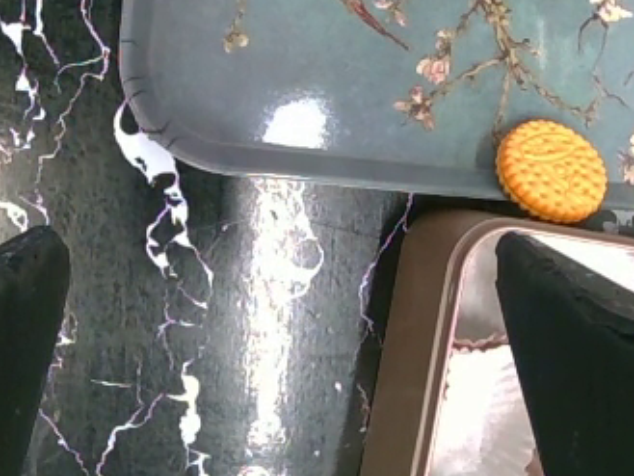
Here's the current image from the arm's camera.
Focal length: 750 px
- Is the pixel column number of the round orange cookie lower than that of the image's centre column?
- no
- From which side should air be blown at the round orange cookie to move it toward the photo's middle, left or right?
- right
